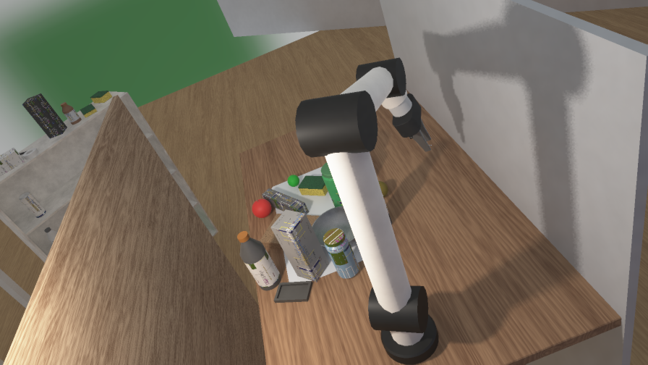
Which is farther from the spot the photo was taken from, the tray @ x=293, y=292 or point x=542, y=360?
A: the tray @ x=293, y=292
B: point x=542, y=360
B
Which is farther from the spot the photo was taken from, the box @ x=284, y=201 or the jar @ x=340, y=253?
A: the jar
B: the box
B
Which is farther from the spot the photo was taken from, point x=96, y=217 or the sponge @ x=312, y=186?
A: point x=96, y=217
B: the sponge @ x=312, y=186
B
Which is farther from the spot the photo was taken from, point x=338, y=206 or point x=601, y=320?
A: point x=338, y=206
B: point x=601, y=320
A
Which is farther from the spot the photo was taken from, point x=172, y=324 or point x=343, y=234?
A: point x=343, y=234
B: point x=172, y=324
B
